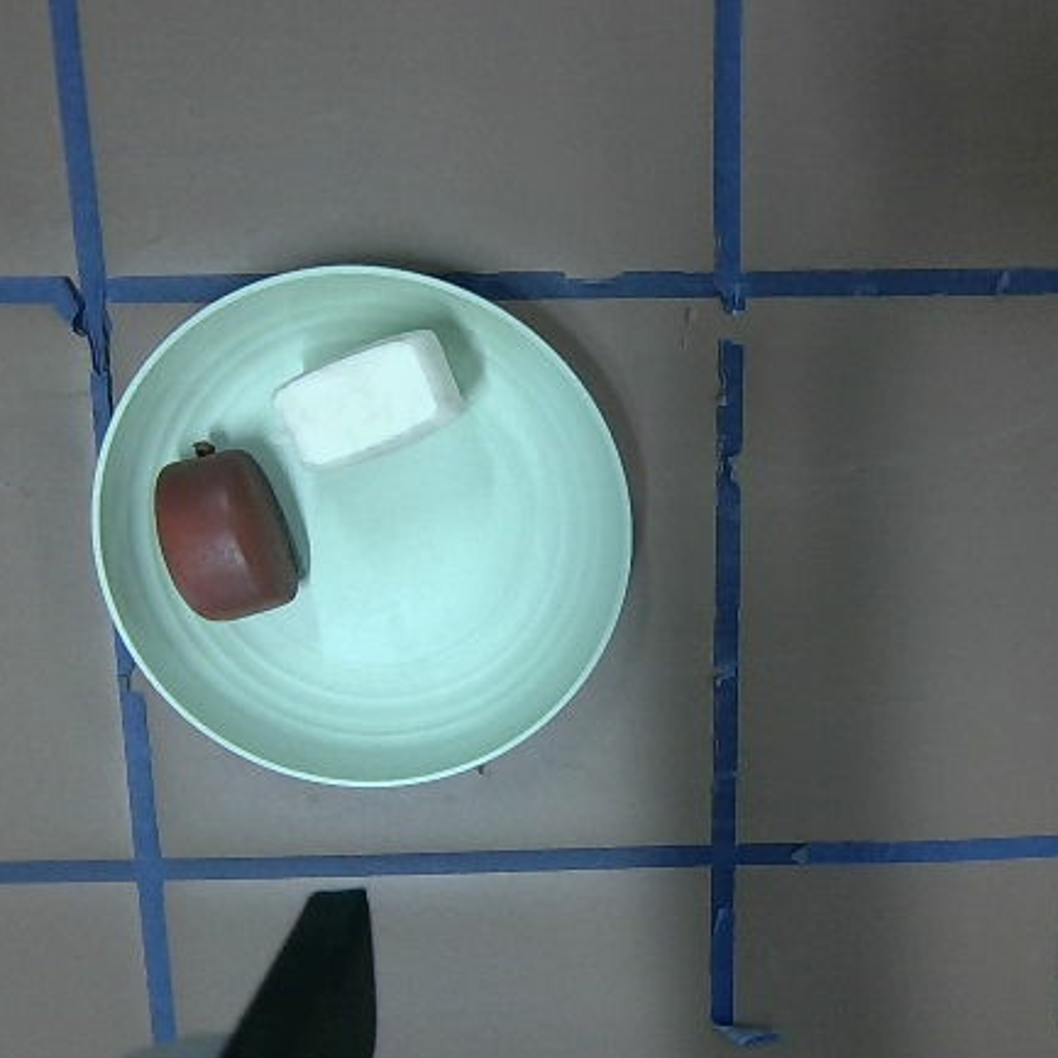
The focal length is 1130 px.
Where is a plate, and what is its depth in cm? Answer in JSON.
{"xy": [465, 555], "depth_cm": 45.2}
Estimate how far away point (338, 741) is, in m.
0.454
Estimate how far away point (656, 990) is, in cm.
49.9
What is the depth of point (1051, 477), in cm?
45.9
